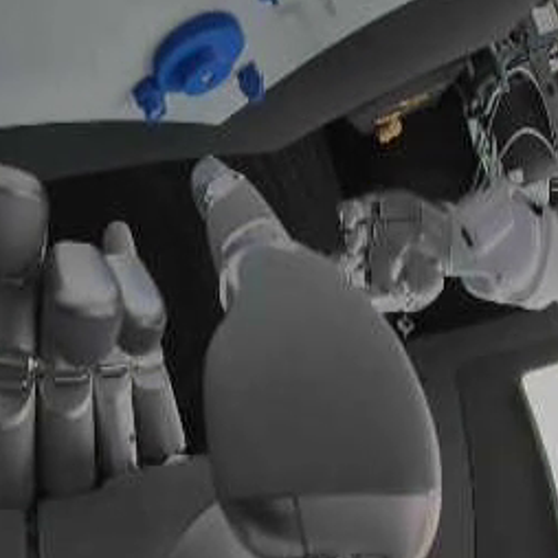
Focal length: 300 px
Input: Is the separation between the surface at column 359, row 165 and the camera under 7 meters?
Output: yes
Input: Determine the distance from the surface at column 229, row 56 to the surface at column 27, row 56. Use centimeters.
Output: approx. 11.8 centimeters
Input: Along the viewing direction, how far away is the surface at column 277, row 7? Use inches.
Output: approx. 6.5 inches
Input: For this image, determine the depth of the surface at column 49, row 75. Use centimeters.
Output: approx. 10.5 centimeters
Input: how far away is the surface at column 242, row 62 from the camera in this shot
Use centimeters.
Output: approx. 21.7 centimeters
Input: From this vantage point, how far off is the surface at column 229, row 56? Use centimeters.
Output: approx. 16.6 centimeters
